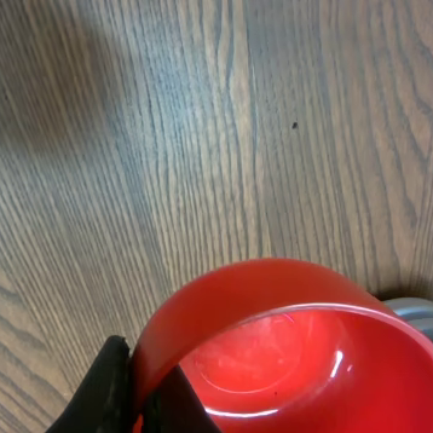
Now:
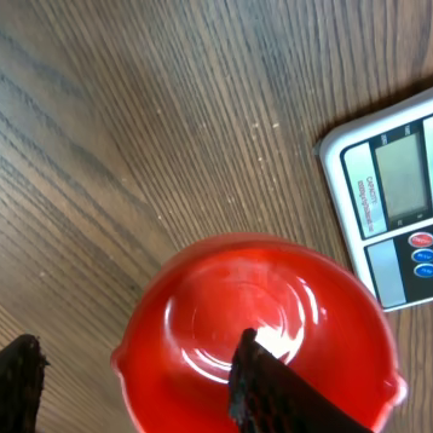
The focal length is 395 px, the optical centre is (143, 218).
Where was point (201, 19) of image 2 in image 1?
[132, 312]
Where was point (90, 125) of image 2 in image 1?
[46, 365]
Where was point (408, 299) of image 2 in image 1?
out of view
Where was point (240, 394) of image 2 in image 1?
on the gripper
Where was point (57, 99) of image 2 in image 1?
[26, 351]
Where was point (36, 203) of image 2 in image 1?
out of view
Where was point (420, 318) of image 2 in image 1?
out of view
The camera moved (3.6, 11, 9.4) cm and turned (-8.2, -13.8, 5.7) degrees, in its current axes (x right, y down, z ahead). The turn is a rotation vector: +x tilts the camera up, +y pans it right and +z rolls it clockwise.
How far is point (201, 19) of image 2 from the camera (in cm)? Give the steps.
In image 1: (132, 312)
Lens distortion: small
With the camera's turn undone = (132, 312) rotated by (8.2, 13.8, -5.7) degrees = (234, 251)
Parallax in y = 251 - 19 = 232 px
Pixels from centre = 251 - 218 = 33 px
Depth = (focal length * move down - pixels from centre * move ahead) / parallax = (395 * 11 - 33 * 9.4) / 232 = (4345 - 310.2) / 232 = 4034.8 / 232 = 17.4 cm
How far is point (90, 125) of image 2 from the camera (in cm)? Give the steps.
In image 1: (46, 365)
Lens distortion: small
With the camera's turn undone = (46, 365) rotated by (8.2, 13.8, -5.7) degrees = (156, 304)
Parallax in y = 304 - 125 = 179 px
Pixels from centre = 304 - 218 = 86 px
Depth = (focal length * move down - pixels from centre * move ahead) / parallax = (395 * 11 - 86 * 9.4) / 179 = (4345 - 808.4) / 179 = 3536.6 / 179 = 19.8 cm
